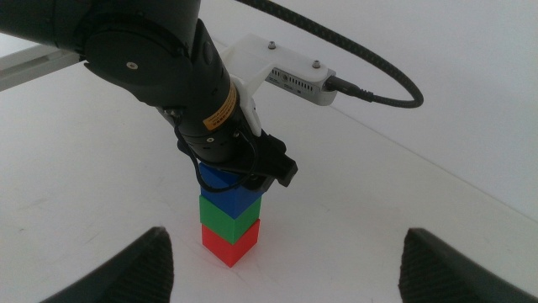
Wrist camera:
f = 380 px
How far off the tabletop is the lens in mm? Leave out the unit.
446

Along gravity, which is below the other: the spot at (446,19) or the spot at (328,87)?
spot at (446,19)

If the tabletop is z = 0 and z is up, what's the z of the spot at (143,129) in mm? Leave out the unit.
0

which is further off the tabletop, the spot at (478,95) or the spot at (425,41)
spot at (425,41)

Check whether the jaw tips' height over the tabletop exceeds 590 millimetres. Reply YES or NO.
NO.

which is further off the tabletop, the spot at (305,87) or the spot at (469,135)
spot at (305,87)

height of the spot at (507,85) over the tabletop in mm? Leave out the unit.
172

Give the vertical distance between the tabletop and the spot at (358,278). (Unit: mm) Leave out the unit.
0

